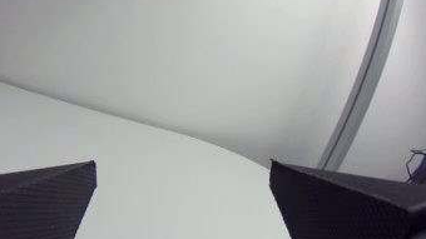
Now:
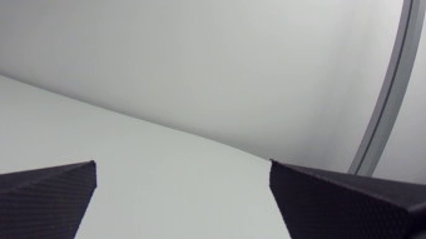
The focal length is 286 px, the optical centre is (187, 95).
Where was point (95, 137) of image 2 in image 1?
[94, 140]
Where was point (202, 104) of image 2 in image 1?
[184, 106]
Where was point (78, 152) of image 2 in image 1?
[79, 153]
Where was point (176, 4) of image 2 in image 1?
[160, 18]
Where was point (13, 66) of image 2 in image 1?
[16, 74]
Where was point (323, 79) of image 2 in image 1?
[297, 83]
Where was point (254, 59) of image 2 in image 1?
[232, 66]
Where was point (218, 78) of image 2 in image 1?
[199, 83]
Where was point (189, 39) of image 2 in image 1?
[173, 50]
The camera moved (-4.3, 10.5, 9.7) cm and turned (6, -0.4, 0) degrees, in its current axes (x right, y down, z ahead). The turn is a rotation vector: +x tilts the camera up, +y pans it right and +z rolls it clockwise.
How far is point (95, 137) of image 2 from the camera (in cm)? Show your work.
In image 1: (94, 140)
Lens distortion: too large to triangulate
Depth by eye ~ 57.5 cm
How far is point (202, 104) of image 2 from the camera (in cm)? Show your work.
In image 1: (184, 106)
Lens distortion: small
Without the rotation = (184, 106) rotated by (-6, 0.4, 0) degrees = (186, 136)
Parallax in y = 136 - 104 = 32 px
Pixels from centre = 136 - 95 = 41 px
Depth = (focal length * move down - pixels from centre * move ahead) / parallax = (286 * 10.5 - 41 * 9.7) / 32 = (3003 - 397.7) / 32 = 2605.3 / 32 = 81.4 cm
